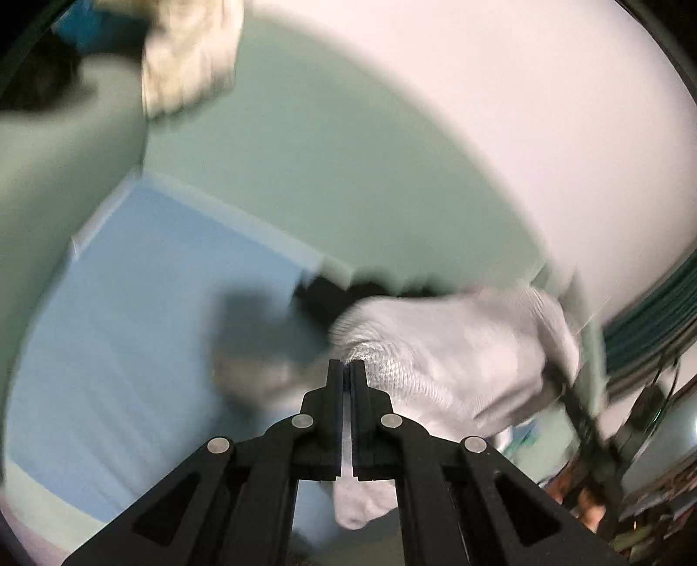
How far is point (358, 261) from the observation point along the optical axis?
0.59 metres

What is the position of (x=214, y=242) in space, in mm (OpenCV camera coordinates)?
(-245, -98, 445)

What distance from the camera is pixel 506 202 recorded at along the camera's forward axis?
0.51 metres

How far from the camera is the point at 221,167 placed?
0.44 meters

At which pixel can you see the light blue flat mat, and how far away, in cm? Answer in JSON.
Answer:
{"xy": [144, 314], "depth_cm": 30.8}

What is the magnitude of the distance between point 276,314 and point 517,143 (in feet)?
2.13

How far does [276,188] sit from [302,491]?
1.719 ft

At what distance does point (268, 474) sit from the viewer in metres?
0.05

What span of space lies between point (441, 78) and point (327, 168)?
0.31 meters

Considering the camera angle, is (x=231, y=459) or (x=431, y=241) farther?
(x=431, y=241)

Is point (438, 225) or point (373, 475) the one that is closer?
point (373, 475)

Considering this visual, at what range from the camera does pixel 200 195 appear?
47.0cm

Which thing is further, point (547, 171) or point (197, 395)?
point (547, 171)

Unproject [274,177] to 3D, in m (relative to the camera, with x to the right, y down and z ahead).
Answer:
(-0.138, -0.224, 0.462)

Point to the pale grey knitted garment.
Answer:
[440, 366]

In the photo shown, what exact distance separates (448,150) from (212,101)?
1.506 ft

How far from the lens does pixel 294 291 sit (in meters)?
0.52

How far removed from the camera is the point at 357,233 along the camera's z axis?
1.783 feet

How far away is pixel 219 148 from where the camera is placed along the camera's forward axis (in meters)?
0.41
